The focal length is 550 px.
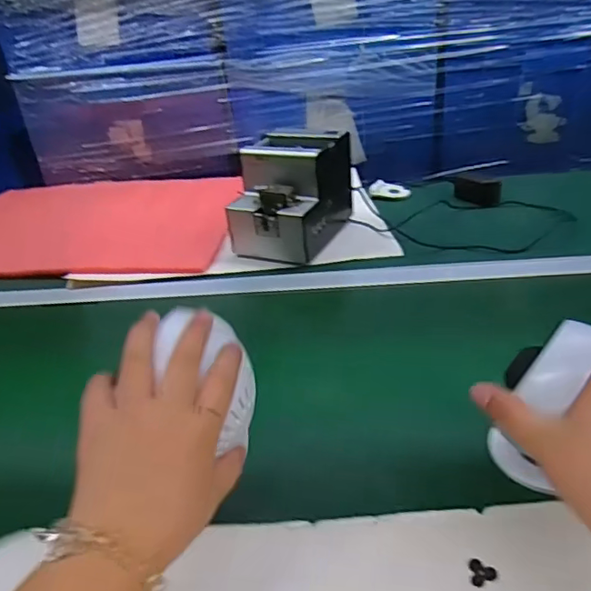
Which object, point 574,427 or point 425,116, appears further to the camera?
point 425,116

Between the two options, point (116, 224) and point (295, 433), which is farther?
point (116, 224)

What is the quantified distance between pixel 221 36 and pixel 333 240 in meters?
0.48

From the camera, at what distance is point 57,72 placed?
41.27 inches

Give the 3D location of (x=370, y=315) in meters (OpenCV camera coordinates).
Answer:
(0.130, 0.034, 0.953)

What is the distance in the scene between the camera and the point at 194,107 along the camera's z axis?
1082 mm

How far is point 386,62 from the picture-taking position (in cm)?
103.9

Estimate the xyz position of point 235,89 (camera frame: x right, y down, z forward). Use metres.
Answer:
(-0.118, -0.401, 1.073)

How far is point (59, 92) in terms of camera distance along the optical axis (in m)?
1.06

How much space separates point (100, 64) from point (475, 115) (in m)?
0.73

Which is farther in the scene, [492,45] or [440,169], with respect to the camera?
[440,169]

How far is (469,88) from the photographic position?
1071mm

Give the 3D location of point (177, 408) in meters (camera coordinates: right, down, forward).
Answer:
(-0.063, 0.060, 0.294)

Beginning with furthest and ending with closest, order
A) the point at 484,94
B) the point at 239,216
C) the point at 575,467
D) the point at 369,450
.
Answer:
the point at 484,94 > the point at 369,450 > the point at 239,216 > the point at 575,467

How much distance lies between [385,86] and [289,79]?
0.19 meters

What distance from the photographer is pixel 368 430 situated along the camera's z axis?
0.97 metres

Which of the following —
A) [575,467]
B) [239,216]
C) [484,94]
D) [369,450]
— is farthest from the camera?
[484,94]

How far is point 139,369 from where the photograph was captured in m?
0.31

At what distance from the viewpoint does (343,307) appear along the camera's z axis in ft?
3.14

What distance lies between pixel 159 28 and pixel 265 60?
20.1 centimetres

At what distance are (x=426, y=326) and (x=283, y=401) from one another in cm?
28.8

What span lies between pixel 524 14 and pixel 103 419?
105.0 cm

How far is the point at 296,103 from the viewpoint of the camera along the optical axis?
108.8cm
